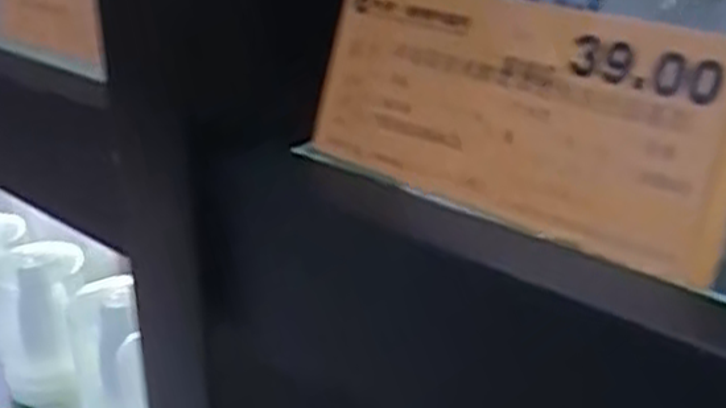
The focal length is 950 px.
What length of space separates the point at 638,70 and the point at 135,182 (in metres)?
0.131

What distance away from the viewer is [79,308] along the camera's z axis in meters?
0.389

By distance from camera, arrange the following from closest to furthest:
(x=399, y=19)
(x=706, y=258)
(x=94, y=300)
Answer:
(x=706, y=258), (x=399, y=19), (x=94, y=300)

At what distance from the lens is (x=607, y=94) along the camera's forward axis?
15.9 centimetres

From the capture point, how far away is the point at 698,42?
5.84 inches

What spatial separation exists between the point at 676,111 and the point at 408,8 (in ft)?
0.201

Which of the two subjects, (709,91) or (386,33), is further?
(386,33)

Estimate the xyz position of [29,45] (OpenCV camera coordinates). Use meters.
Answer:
(-0.097, -0.046, 0.273)

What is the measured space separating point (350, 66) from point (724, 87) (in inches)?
3.09

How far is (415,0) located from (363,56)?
0.051 ft

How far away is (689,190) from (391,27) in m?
0.071

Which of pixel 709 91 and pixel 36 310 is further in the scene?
pixel 36 310

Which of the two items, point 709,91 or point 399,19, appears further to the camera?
point 399,19

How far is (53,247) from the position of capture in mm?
425

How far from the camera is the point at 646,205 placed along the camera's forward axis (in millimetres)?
154

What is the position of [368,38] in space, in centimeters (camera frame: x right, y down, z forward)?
(0.1, -3.4, 19.4)

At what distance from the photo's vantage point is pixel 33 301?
416 mm

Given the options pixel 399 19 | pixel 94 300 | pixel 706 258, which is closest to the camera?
pixel 706 258

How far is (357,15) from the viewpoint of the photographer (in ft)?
0.649

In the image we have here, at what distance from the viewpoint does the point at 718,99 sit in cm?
14.6

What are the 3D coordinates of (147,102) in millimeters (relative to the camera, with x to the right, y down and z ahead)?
(-46, -22, 203)

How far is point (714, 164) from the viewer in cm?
14.6
